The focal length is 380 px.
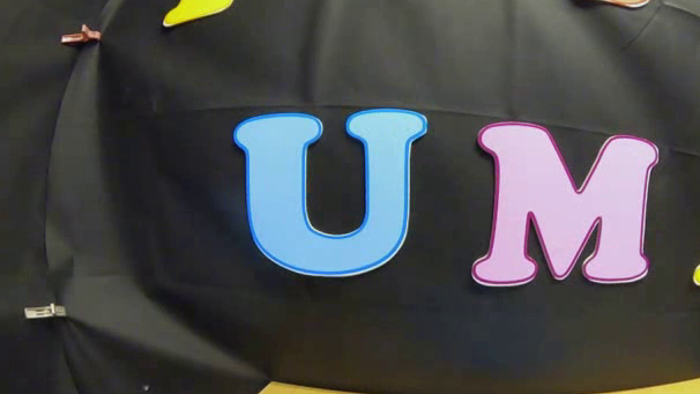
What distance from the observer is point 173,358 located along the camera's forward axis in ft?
2.21

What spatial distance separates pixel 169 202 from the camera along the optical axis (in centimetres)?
70.0

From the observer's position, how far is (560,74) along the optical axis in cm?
56.6

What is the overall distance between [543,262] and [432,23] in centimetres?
53.2

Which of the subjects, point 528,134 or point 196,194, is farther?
point 196,194

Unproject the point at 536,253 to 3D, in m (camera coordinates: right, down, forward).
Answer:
(0.317, 0.105, 0.576)

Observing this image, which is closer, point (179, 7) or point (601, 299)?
point (601, 299)

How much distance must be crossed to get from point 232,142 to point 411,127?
0.32 meters

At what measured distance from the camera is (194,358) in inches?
27.35

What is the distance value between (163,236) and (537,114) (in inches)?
29.85

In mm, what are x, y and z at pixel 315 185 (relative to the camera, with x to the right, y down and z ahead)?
(-59, -23, 640)

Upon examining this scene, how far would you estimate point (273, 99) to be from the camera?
653mm

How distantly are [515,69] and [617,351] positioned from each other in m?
0.66

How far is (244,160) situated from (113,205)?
1.136ft

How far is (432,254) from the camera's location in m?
0.61

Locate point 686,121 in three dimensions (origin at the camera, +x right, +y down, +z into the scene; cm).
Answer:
(64.6, -20.9, 50.4)

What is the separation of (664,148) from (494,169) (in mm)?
360

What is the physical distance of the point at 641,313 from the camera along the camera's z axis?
530mm

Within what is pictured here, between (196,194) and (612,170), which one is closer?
(612,170)

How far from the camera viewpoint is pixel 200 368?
0.69m

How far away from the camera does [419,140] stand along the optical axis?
0.61m
